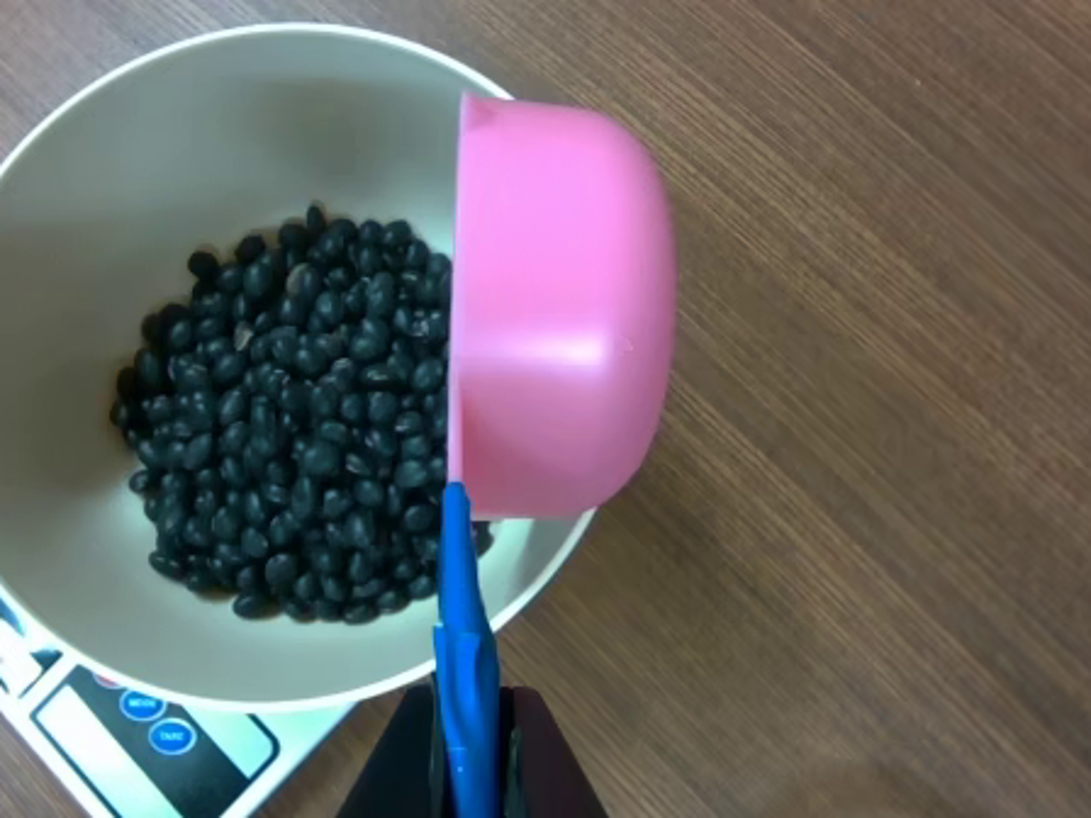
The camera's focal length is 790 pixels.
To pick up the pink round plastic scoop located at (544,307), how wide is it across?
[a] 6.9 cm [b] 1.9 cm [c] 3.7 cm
c
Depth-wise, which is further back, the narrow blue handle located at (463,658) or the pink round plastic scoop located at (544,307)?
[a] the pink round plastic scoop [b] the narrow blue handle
a
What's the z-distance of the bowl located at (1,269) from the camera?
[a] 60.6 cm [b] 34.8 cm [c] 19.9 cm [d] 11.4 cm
c
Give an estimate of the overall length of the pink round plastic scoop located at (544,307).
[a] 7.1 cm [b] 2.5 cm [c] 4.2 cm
a
